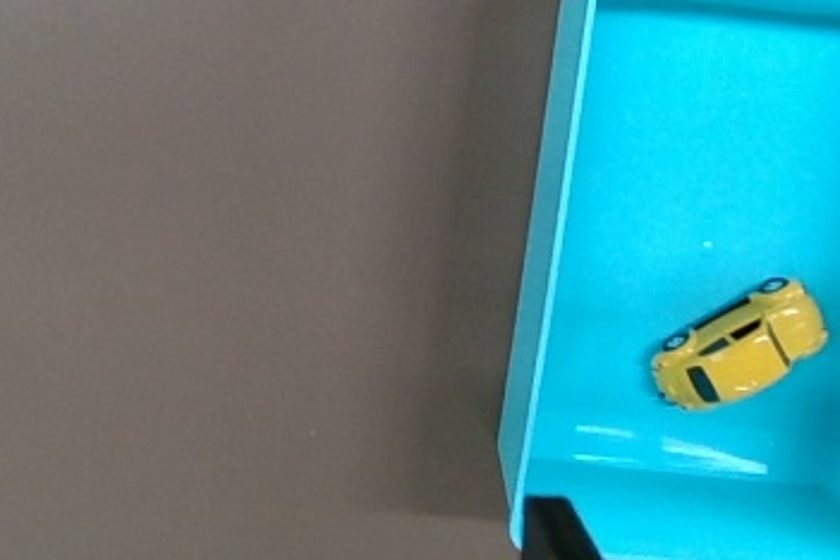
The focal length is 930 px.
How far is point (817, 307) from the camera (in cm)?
55.8
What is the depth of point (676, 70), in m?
0.556
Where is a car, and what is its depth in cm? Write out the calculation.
Position in the image: (735, 352)
Endpoints: (664, 394), (817, 304)
Size in pixels = √((817 - 664)² + (394 - 304)²) = 178 px
True size ≈ 10.4 cm
Depth = focal length · true size / size in pixels = 930 · 10.4 / 178 = 54.3 cm
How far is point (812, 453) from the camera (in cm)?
58.7
